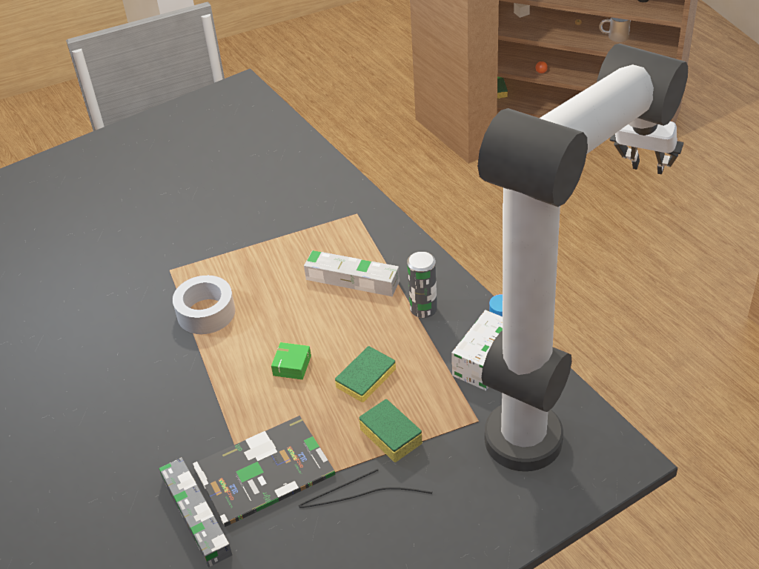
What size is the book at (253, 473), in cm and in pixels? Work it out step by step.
Real size ~ 20.7 cm
Endpoints: (208, 495), (317, 443)
Size in pixels = sqrt((317 - 208)**2 + (495 - 443)**2) = 121 px
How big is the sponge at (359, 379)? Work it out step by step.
Real size ~ 10.4 cm
Endpoints: (346, 393), (384, 354)
Size in pixels = sqrt((384 - 346)**2 + (393 - 354)**2) = 54 px
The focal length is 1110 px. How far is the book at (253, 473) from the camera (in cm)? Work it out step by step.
Distance from the camera = focal length * real size / size in pixels = 1110 * 20.7 / 121 = 189.9 cm
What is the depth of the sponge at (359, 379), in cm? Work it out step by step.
Distance from the camera = focal length * real size / size in pixels = 1110 * 10.4 / 54 = 213.8 cm
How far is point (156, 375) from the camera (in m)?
2.090
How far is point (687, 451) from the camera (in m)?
3.010
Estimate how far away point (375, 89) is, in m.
4.319
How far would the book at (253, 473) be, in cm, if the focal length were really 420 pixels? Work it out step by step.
Distance from the camera = focal length * real size / size in pixels = 420 * 20.7 / 121 = 71.9 cm
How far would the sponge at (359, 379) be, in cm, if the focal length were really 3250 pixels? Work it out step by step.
Distance from the camera = focal length * real size / size in pixels = 3250 * 10.4 / 54 = 625.9 cm
